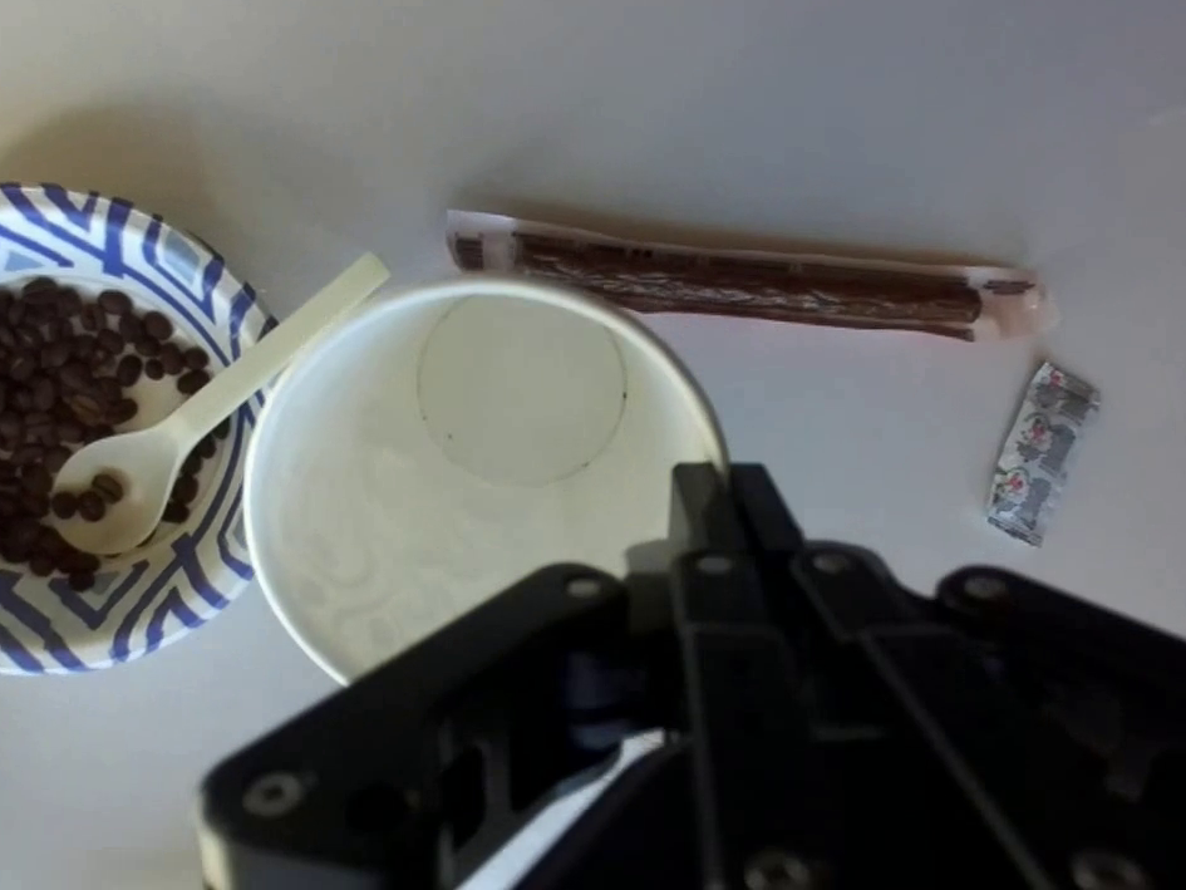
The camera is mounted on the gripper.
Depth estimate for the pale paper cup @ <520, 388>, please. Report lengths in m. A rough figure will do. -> 0.23 m
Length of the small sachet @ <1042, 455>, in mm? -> 75 mm
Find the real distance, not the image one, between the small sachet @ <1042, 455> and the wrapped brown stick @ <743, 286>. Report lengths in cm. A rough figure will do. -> 16 cm
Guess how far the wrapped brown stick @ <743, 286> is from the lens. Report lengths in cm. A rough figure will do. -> 36 cm
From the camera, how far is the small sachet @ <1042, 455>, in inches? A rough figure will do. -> 16 in
